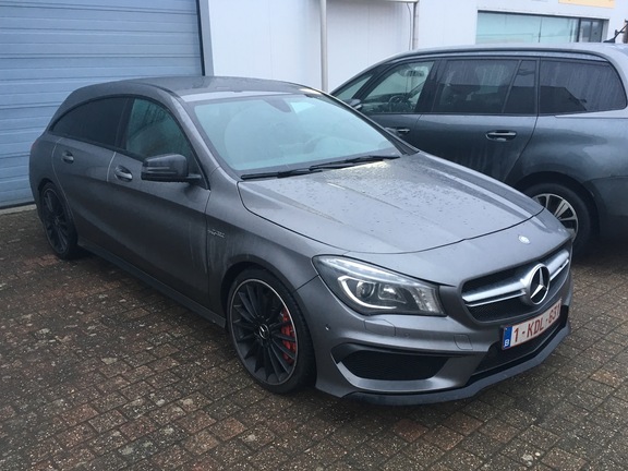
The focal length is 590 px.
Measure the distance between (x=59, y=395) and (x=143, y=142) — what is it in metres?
1.73

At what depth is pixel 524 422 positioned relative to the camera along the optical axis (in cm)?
286

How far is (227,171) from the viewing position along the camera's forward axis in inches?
132

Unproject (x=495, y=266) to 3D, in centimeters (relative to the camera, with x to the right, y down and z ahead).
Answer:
(84, 14, 273)

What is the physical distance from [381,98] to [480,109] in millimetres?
1126

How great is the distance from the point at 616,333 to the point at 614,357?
348 mm

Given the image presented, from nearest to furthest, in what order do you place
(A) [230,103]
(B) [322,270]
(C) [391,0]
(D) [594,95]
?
(B) [322,270]
(A) [230,103]
(D) [594,95]
(C) [391,0]

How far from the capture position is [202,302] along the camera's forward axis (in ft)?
11.6

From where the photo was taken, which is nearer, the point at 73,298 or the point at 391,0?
the point at 73,298

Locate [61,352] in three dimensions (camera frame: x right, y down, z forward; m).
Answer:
(-1.55, 0.72, 3.61)

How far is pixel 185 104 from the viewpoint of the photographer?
3.72m

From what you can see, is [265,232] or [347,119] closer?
[265,232]

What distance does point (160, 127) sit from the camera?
3828 mm

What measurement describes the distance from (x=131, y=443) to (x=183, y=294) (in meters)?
1.11

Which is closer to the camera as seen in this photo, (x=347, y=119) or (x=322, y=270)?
(x=322, y=270)

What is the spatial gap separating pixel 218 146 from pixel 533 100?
9.59 feet

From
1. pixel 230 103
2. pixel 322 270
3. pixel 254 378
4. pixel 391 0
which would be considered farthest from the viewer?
pixel 391 0

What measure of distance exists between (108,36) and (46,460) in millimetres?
6066

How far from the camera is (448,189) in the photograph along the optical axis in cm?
347

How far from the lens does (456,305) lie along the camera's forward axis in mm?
2602

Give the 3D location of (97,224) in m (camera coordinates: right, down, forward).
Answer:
(-1.64, -0.09, 4.45)

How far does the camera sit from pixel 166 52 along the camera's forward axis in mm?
7981

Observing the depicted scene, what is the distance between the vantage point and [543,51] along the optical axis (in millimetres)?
5035
